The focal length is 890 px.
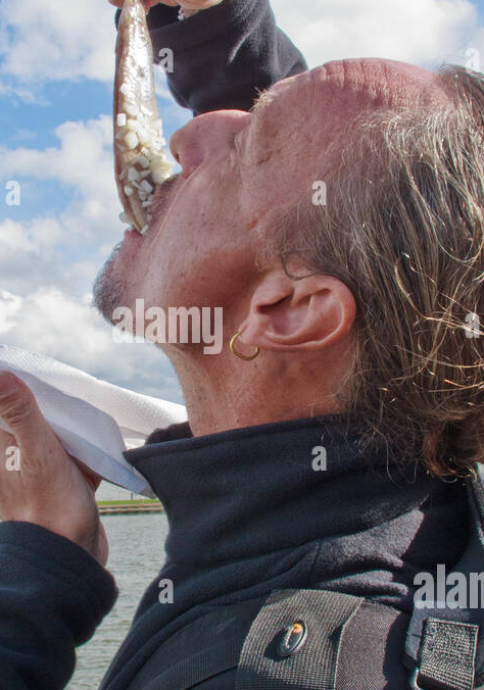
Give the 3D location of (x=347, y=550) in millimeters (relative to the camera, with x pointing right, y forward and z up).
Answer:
(148, 1267, -291)

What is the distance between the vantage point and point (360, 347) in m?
1.49

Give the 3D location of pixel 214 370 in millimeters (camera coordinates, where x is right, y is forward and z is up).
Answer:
(-52, 1677, -47)

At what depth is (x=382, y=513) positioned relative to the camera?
136 centimetres

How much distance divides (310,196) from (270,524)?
57 centimetres

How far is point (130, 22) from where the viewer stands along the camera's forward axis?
1.99 m

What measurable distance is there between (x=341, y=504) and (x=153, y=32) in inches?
66.0

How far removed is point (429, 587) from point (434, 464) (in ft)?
0.76

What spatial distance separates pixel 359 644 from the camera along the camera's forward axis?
1089mm

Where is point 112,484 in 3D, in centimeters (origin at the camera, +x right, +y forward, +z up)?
(-23, 156, -25)

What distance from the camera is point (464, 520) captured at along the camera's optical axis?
148 cm

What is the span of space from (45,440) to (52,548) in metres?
0.22

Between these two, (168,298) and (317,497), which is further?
(168,298)

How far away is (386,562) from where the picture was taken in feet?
4.18

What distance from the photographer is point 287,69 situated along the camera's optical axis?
8.64 ft

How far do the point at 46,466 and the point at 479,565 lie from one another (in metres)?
0.74

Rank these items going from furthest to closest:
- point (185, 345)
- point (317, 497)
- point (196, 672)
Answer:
point (185, 345)
point (317, 497)
point (196, 672)

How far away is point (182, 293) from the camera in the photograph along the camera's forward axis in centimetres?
169

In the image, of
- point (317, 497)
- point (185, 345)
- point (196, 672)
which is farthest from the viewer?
point (185, 345)

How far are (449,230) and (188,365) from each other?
55 cm

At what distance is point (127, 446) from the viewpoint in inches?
73.8

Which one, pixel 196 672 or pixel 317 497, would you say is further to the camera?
pixel 317 497
